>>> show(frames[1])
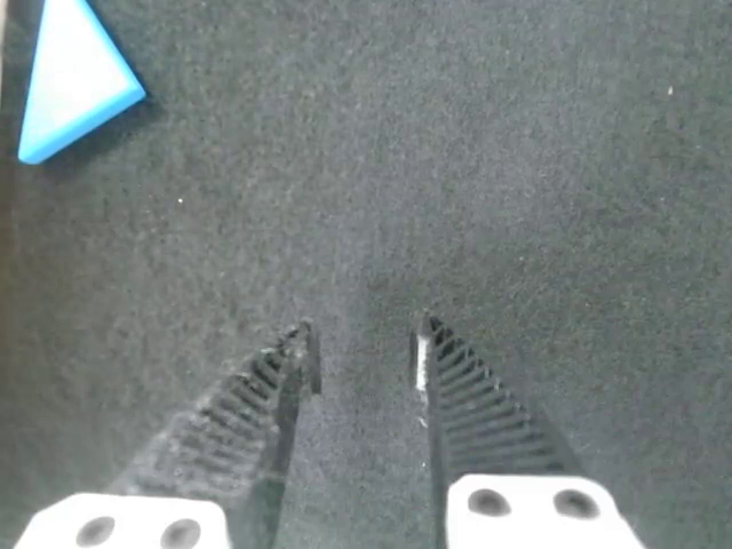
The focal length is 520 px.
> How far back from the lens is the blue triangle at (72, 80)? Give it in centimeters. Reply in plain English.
Approximately 12.8 centimetres.
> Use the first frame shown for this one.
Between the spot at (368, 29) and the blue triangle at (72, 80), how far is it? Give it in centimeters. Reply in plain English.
approx 7.4 centimetres
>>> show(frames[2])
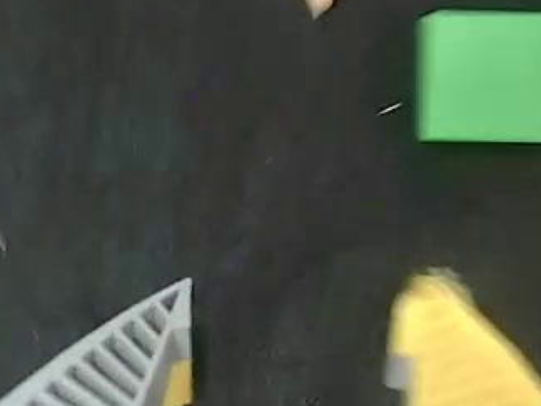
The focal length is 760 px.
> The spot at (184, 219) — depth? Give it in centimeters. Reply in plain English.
The depth is 22.9 centimetres.
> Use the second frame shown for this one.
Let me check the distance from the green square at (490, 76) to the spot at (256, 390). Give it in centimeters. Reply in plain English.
Estimated: 11.8 centimetres.
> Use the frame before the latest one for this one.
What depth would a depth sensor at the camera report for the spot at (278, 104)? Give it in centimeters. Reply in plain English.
Close to 13.6 centimetres.
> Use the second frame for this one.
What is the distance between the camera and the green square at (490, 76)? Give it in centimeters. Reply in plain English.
The green square at (490, 76) sits about 21.4 centimetres away.
